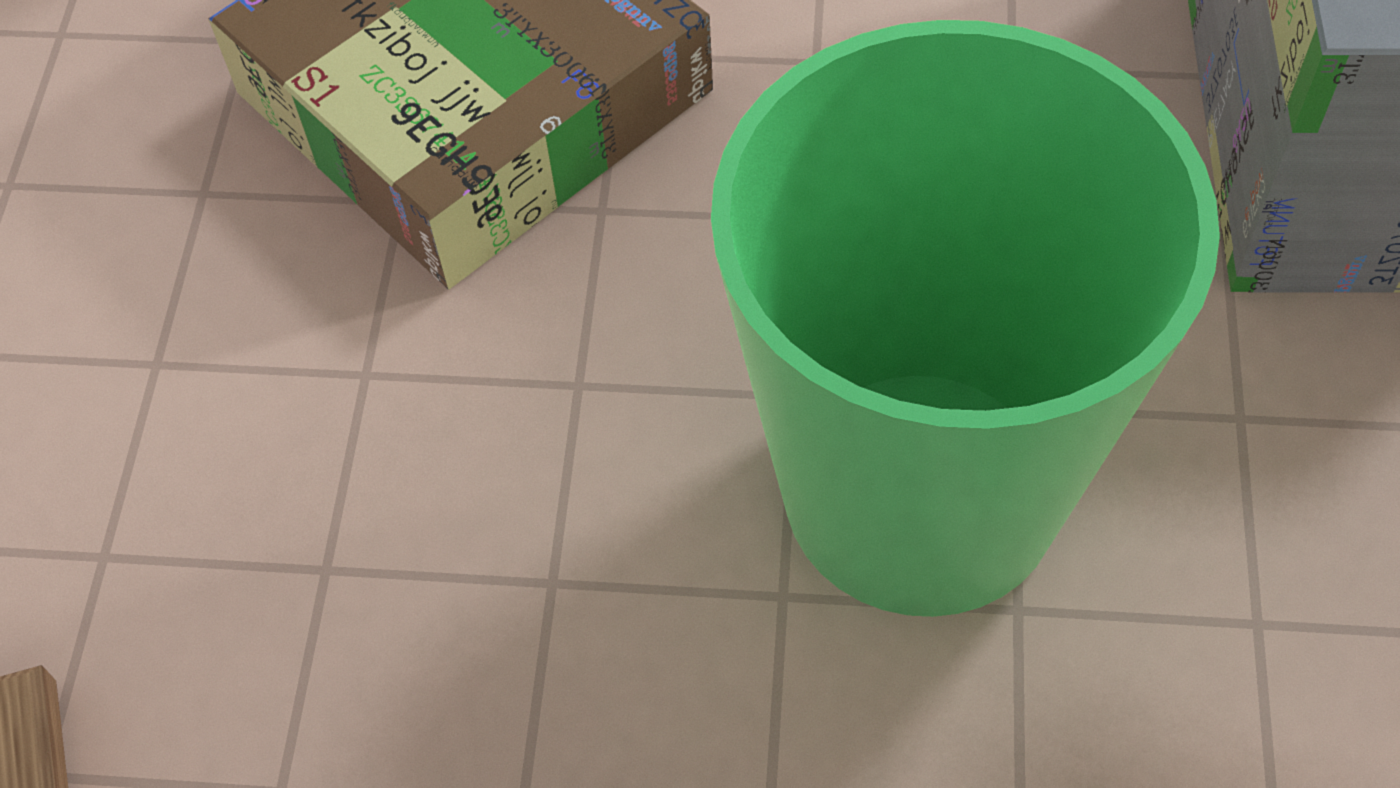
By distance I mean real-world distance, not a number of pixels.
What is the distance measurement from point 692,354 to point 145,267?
12.5cm

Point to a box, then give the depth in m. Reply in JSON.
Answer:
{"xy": [465, 103], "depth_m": 0.386}

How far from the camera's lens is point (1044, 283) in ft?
1.108

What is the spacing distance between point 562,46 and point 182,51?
4.04 inches

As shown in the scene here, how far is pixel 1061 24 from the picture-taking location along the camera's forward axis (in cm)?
42.7

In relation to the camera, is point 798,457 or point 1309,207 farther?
point 1309,207

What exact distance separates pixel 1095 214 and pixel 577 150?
126 mm

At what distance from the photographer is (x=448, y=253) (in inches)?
15.13

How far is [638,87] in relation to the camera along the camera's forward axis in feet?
1.300

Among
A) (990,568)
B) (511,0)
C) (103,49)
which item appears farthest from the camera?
(103,49)

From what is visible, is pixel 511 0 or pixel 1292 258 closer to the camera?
pixel 1292 258

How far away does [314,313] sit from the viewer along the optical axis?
0.393 metres

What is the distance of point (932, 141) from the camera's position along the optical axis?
1.055ft

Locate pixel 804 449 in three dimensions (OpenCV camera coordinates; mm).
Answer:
(17, 9, 298)

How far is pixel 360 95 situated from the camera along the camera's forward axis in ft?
1.275

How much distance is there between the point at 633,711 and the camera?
34.3 cm

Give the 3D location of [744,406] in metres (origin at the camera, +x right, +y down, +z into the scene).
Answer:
(0.009, 0.003, 0.377)

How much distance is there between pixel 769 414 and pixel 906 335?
69mm
